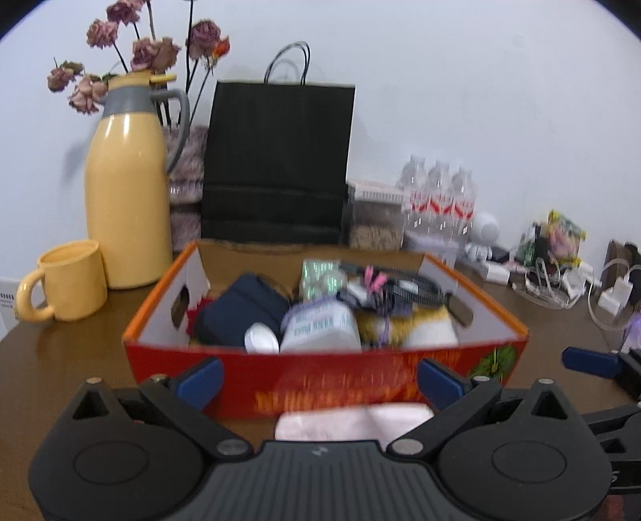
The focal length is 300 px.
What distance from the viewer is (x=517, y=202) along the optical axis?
648 mm

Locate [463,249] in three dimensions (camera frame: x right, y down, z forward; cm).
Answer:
(34.4, -9.5, 65.7)

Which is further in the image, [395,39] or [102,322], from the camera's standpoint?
[395,39]

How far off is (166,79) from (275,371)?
415mm

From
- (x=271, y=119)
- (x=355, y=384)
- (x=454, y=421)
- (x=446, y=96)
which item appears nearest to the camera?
(x=454, y=421)

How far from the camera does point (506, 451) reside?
5.0 centimetres

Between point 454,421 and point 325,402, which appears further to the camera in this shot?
point 325,402

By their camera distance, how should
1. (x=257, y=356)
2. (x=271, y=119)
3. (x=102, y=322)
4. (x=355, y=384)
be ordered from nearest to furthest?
1. (x=257, y=356)
2. (x=355, y=384)
3. (x=102, y=322)
4. (x=271, y=119)

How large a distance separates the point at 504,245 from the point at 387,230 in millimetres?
413

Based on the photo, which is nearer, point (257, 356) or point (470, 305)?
point (257, 356)

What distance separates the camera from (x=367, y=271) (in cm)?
27.4

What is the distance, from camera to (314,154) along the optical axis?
0.473 metres

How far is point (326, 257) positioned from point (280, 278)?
6.8 cm

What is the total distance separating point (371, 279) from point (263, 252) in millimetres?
168

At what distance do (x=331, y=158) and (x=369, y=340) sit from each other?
331mm

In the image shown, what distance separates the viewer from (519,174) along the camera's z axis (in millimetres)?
615

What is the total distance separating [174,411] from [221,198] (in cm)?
48.4

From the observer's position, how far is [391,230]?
1.759 feet

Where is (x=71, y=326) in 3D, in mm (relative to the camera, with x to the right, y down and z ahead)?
(-305, 46, 265)

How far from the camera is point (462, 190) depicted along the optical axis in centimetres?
59.5

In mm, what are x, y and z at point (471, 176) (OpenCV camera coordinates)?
(362, -272, 614)

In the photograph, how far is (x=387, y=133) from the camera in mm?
566

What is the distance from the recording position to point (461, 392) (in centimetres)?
9.5
